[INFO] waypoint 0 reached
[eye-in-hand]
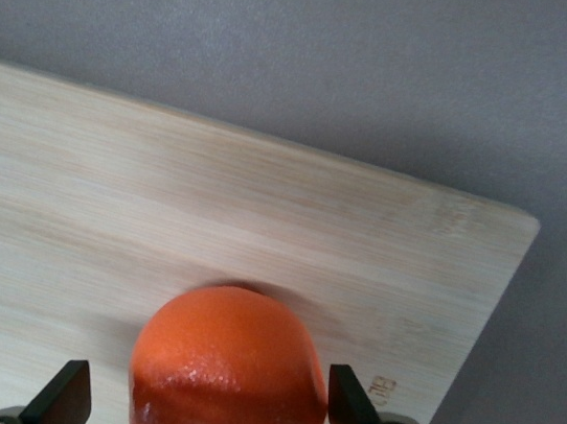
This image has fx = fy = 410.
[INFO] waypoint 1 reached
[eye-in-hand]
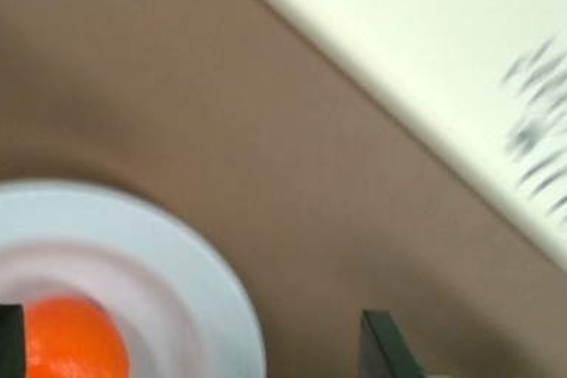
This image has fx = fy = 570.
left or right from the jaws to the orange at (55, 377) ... left
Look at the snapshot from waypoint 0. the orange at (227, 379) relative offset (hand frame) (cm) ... right: 0.8, then up: 1.8, then back: 3.3
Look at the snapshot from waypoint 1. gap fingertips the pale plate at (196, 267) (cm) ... 13.4
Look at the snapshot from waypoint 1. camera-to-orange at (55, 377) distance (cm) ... 26.0
